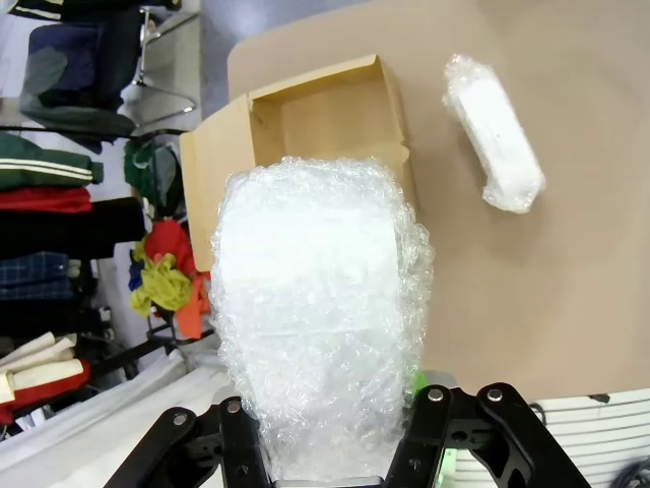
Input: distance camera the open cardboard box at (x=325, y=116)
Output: ~50.6 cm
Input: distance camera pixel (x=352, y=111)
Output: ~49.1 cm
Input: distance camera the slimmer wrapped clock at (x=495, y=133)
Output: ~35.7 cm
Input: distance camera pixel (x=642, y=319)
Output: ~37.0 cm
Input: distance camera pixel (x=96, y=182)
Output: ~106.6 cm
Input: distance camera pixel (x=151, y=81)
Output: ~180.8 cm
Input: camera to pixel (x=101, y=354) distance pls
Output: ~214.8 cm
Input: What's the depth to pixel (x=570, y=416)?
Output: ~54.2 cm
